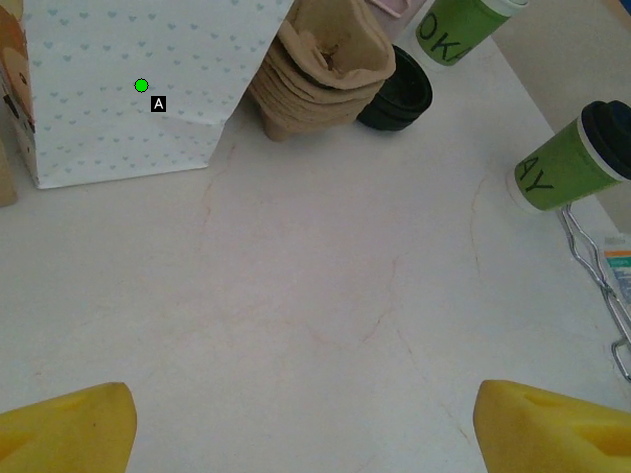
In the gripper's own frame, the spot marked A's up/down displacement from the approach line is 2 in up.
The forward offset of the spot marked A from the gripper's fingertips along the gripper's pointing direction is 6 in.
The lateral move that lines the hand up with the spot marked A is 3 in to the left.
